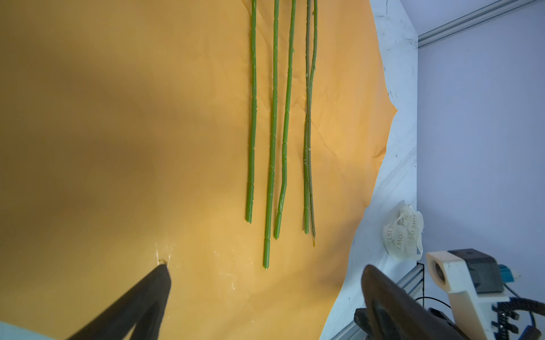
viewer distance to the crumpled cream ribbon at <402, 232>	46.5 centimetres
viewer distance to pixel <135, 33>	13.9 centimetres
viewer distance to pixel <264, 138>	21.5 centimetres
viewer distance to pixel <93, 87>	12.5 centimetres
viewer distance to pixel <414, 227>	47.9 centimetres
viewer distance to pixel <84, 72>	12.2 centimetres
